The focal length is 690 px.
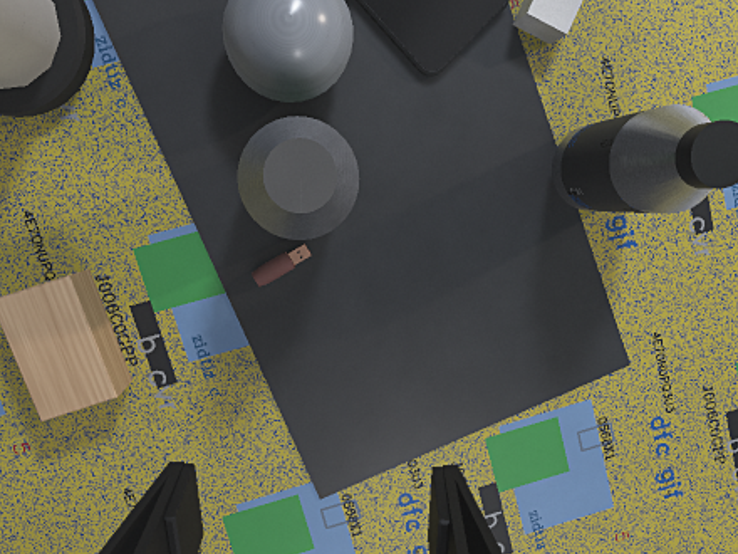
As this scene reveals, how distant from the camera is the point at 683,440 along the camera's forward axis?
0.47 metres

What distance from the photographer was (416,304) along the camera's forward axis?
440 millimetres

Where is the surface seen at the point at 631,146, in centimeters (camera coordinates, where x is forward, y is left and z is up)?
(34.3, -13.0, 6.4)

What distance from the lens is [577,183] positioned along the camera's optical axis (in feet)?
1.33

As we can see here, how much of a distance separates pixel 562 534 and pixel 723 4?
363 mm

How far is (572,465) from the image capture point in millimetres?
466

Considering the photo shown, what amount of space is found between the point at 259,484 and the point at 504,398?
0.562 ft

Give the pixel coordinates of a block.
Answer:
(62, 344)

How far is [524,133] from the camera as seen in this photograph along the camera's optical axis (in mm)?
435

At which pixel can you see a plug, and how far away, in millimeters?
[280,266], 414 millimeters

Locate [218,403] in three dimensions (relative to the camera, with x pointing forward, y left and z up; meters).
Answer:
(0.434, 0.096, -0.081)

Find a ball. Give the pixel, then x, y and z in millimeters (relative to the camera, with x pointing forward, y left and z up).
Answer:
(287, 32), at (346, 40, 120)

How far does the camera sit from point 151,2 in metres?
0.40

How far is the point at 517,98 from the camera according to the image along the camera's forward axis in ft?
1.42

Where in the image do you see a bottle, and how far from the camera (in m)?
(297, 178), 0.281 m

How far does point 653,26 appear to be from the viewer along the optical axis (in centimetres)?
43.8
